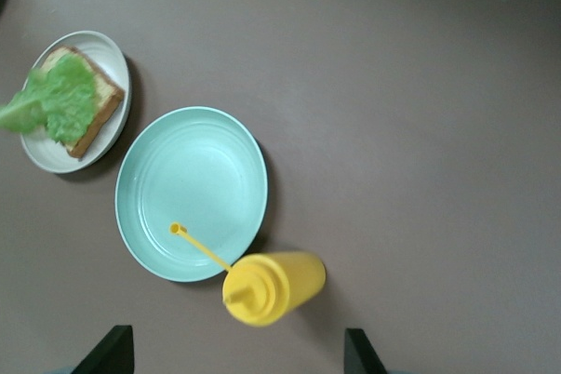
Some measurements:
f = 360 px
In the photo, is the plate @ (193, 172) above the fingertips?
yes
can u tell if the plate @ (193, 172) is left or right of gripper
left
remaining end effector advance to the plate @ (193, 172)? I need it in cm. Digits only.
27.5
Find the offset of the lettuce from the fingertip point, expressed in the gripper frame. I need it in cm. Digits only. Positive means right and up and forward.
-26.1, +15.9, +32.5
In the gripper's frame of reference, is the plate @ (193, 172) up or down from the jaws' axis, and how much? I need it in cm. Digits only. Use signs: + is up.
+6.6
